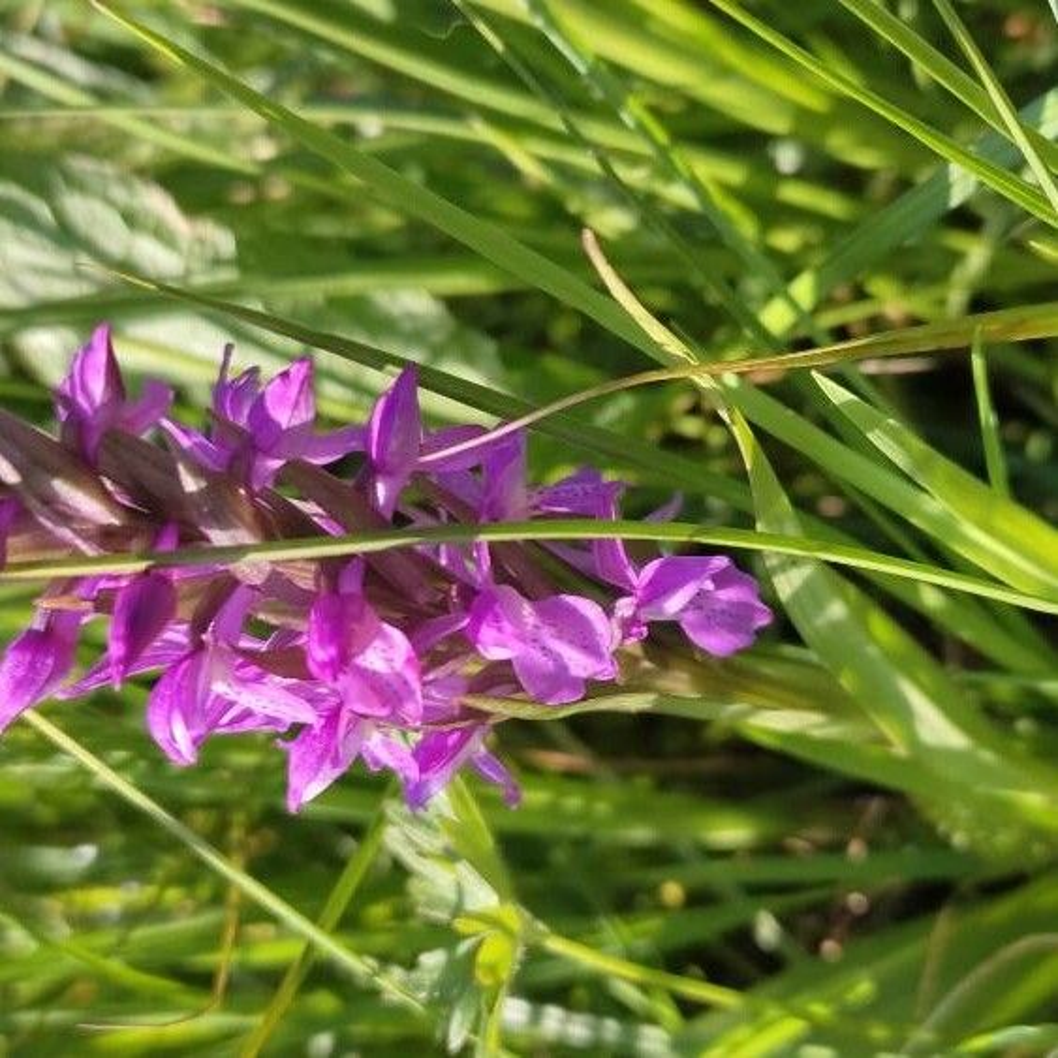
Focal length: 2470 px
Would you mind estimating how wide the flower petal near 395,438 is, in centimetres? 0.4 cm or so.
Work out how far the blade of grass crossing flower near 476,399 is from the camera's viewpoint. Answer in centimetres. Estimated at 18.7 cm.
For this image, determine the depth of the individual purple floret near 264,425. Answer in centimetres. Close to 18.7 cm.
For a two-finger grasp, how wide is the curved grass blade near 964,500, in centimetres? It's about 0.5 cm across.
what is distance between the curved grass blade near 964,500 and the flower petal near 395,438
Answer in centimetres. Around 4.5 cm.
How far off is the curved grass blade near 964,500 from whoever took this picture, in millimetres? 194 mm.
